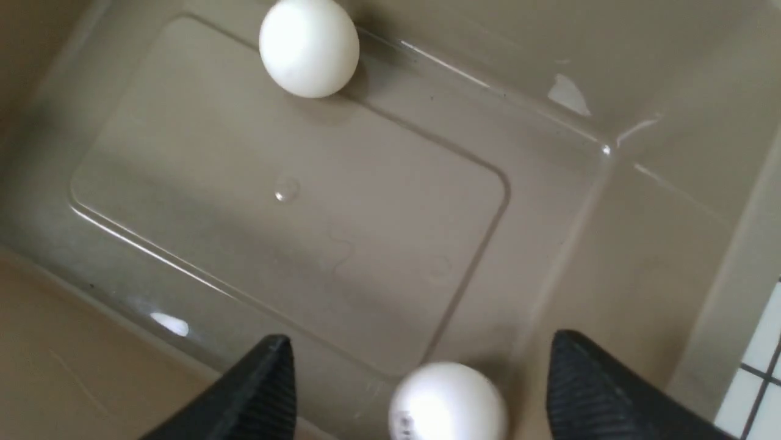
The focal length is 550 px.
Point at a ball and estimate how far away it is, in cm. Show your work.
Pixel: (307, 38)
Opposite edges: (259, 48), (359, 48)
Apparent size = 359 - 259 = 100 px
Actual size ≈ 3.9 cm
Distance = focal length · actual size / apparent size = 550 · 3.9 / 100 = 21.4 cm
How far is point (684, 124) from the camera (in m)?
0.194
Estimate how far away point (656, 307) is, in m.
0.160
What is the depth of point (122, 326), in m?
0.219
